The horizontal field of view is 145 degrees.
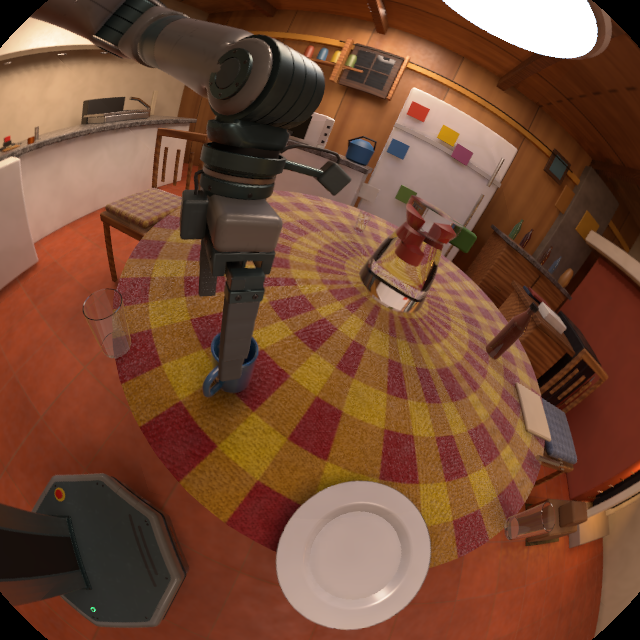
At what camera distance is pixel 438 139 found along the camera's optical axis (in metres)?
1.794

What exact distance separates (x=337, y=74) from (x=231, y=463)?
12.204 ft

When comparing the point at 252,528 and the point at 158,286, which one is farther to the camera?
the point at 158,286

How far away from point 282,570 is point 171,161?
3.814 meters

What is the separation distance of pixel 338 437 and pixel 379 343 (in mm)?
267

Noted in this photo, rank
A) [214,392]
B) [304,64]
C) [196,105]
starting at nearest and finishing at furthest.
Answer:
[304,64]
[214,392]
[196,105]

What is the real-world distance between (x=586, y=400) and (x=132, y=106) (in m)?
7.085

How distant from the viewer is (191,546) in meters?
0.603

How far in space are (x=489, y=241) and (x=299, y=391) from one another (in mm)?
3013

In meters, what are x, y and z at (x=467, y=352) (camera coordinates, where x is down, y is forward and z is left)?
(0.102, 0.700, -0.464)

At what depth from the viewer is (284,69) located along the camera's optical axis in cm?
9.9

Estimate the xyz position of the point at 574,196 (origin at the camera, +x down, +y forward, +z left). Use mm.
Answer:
(-1718, 1918, -3541)

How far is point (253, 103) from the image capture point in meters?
0.115

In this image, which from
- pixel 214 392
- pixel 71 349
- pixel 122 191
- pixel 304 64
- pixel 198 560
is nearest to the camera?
pixel 304 64

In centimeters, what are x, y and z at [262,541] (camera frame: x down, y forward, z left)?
(28.6, 23.2, 7.4)

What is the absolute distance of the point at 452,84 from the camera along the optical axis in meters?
1.838

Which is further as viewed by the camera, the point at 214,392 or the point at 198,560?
the point at 198,560

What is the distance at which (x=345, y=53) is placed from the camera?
183.7cm

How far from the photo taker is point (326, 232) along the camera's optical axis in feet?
3.108

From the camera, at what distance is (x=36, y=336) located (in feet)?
2.674

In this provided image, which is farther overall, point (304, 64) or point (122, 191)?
point (122, 191)

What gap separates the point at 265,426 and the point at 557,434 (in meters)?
1.631

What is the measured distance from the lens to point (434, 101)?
156.7 centimetres
